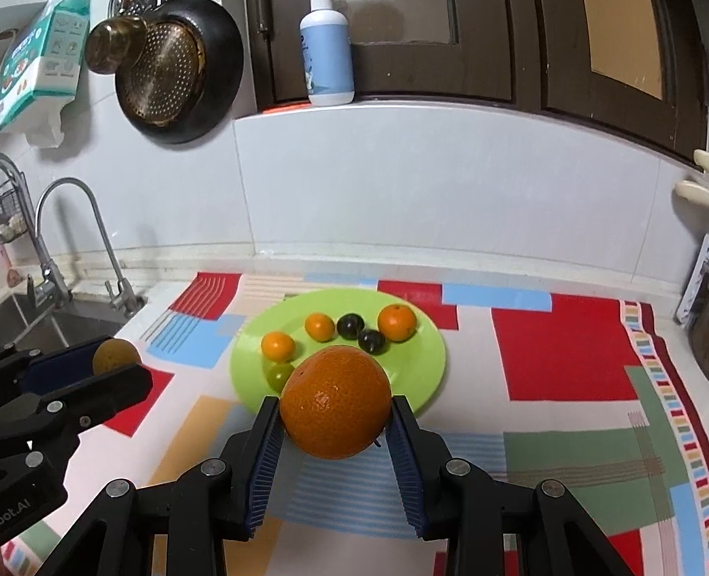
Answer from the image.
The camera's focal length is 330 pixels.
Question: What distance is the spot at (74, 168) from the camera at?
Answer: 446 millimetres

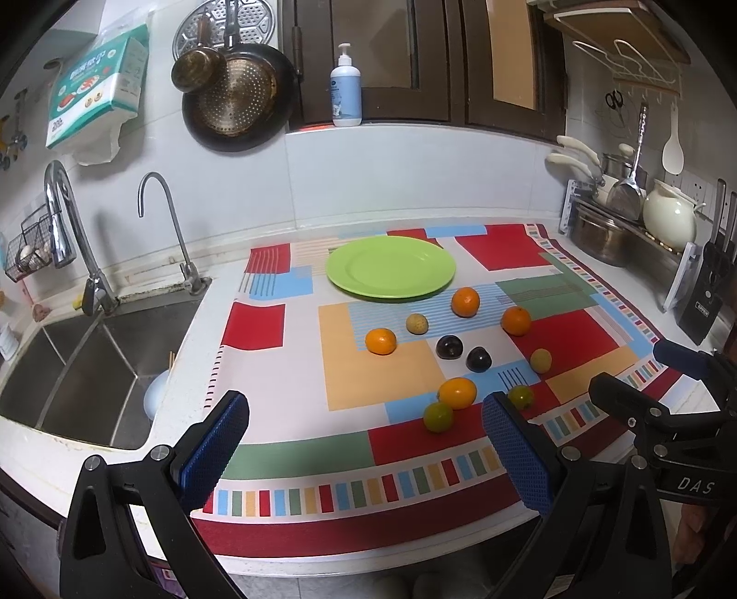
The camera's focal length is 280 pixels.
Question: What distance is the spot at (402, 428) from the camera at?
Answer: 249 millimetres

